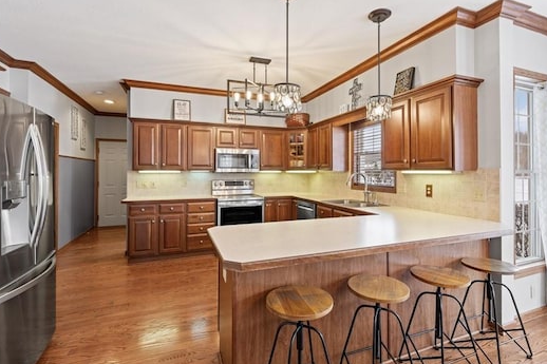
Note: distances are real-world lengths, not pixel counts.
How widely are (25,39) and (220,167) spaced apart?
2.92 meters

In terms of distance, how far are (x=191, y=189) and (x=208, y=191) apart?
30cm

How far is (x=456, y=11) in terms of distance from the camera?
7.84ft

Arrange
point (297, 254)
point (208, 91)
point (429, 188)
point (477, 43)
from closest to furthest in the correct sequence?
point (297, 254) < point (477, 43) < point (429, 188) < point (208, 91)

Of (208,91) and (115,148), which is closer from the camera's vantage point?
(208,91)

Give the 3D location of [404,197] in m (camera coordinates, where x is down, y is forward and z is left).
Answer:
(0.19, 3.41, -1.58)

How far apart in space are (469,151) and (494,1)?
126 centimetres

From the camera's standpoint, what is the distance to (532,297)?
2602 millimetres

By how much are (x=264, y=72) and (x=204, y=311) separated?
308 cm

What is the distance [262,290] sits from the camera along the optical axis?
68.5 inches

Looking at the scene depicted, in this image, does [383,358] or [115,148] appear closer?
[383,358]

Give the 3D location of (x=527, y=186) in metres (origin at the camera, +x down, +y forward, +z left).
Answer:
(0.04, 2.71, -2.48)

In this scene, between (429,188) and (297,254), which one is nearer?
(297,254)

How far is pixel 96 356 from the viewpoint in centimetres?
224

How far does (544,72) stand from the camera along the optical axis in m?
2.62

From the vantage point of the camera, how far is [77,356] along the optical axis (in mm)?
2251

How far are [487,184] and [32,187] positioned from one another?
11.4ft

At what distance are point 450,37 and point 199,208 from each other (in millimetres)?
3983

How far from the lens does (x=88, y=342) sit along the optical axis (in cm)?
242

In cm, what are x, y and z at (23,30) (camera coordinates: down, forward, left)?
(-155, 302, 252)

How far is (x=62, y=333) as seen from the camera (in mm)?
2547

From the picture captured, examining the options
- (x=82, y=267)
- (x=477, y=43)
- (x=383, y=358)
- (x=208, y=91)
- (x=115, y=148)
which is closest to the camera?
(x=383, y=358)

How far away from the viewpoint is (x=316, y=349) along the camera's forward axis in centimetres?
186
